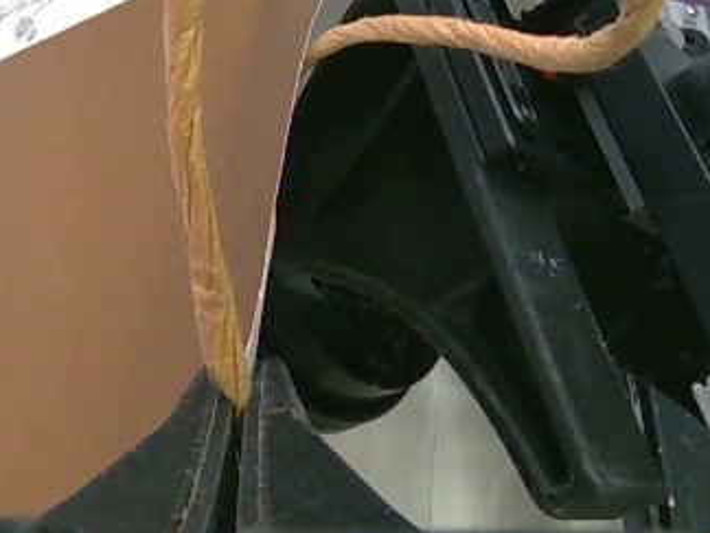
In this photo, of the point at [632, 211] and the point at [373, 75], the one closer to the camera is the point at [632, 211].
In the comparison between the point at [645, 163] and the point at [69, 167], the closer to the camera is the point at [645, 163].
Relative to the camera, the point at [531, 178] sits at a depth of 14 centimetres.
